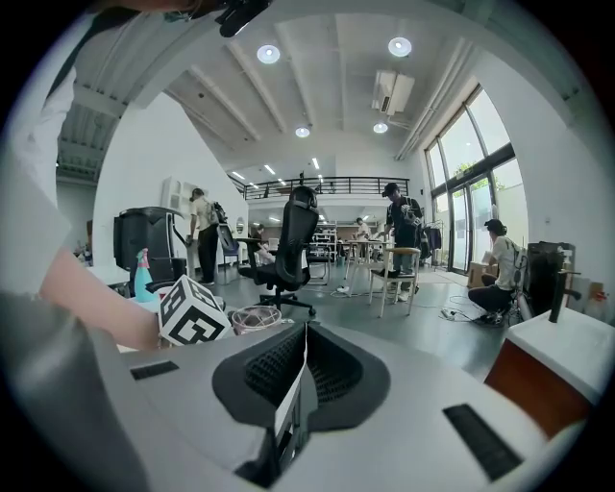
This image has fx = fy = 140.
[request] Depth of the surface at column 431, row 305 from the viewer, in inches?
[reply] Roughly 56.2 inches
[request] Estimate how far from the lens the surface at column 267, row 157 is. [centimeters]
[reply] Roughly 605.4 centimeters
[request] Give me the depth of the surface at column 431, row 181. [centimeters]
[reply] Roughly 404.0 centimeters
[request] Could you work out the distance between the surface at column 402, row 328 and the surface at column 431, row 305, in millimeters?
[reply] Roughly 828 millimeters
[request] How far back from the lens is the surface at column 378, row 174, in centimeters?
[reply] Roughly 558.5 centimeters
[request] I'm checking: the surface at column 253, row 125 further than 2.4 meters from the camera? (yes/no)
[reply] Yes
